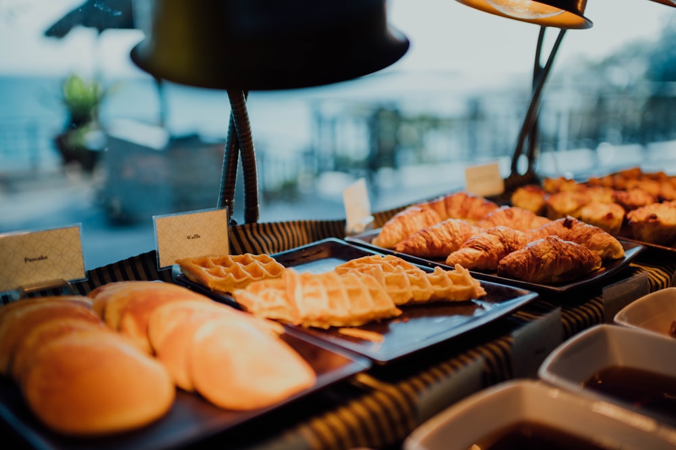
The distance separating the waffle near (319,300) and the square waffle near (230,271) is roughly 13 centimetres.
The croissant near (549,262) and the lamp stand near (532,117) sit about 56 centimetres from each other.
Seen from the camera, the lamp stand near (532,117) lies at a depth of 131 centimetres.
